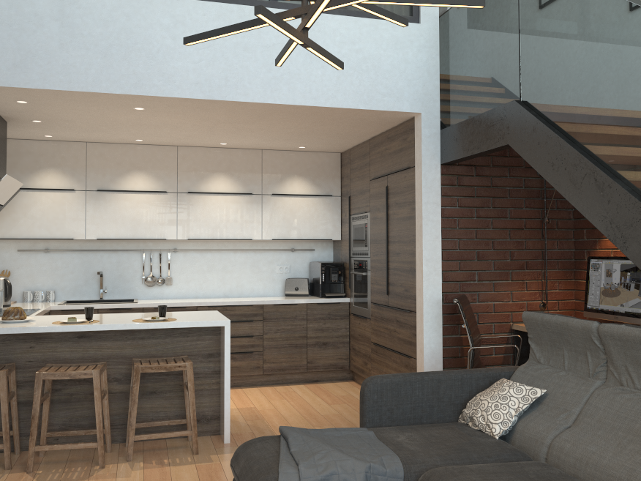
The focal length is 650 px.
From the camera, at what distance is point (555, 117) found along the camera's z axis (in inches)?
145

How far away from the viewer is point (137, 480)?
3.83 meters

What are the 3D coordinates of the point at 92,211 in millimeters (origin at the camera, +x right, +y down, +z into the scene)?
(-2204, -284, 6311)

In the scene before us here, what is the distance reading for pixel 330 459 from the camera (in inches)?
109

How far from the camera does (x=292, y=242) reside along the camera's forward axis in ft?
23.5

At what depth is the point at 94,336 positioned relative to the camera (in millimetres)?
4541

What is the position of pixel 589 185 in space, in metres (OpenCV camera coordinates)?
(1.40, -0.29, 3.35)

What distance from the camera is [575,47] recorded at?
11.6 ft

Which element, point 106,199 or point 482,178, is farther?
point 106,199

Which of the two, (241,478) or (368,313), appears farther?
(368,313)

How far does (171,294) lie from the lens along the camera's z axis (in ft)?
22.3

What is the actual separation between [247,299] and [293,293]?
0.61 meters

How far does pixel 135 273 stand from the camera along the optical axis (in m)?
6.72

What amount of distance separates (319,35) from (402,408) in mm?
2775

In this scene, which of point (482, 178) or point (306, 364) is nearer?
point (482, 178)

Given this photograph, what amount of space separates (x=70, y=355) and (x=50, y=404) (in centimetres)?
35

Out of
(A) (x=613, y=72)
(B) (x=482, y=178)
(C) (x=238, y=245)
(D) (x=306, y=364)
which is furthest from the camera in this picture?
(C) (x=238, y=245)

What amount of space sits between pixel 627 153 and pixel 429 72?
2172mm

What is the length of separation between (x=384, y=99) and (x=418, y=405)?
2.41 m

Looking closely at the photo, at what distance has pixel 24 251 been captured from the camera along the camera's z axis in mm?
6396

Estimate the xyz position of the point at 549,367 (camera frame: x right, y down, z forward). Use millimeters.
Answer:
(1232, 682, 3493)

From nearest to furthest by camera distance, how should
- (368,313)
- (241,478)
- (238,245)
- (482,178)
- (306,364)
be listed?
(241,478)
(482,178)
(368,313)
(306,364)
(238,245)

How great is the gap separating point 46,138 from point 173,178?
1.21m
